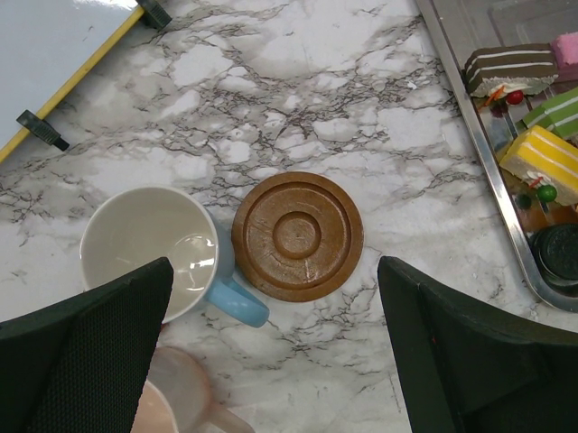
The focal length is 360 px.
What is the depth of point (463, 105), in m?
0.31
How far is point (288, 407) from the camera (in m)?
0.28
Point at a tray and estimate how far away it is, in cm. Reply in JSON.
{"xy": [464, 26], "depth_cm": 33.2}
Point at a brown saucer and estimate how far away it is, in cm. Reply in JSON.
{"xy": [298, 227], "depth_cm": 29.9}
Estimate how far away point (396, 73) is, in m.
0.33
